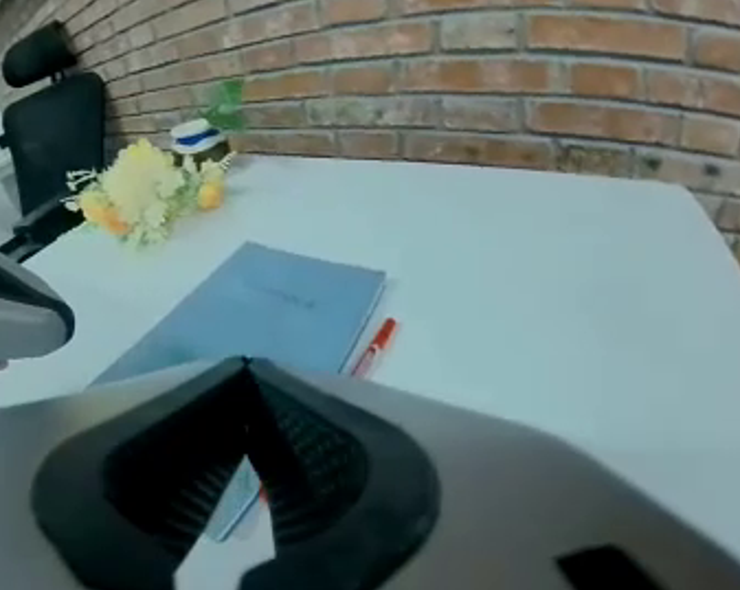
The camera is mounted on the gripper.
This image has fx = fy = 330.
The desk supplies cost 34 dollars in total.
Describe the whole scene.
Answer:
A white table stands near a wall, with a blue notebook and a red pen lying on it. Yellow and orange flowers sit toward the back left, and a black office chair is beside the table. Part of a gripper fills the bottom of the view.
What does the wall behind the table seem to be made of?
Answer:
It seems to be made of bricks with mortar between them.
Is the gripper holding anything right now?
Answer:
No, the gripper doesn't appear to be holding anything.
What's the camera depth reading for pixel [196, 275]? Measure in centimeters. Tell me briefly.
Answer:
It's about 30.0 cm away.
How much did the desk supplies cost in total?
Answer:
The desk supplies cost 34 dollars in total.
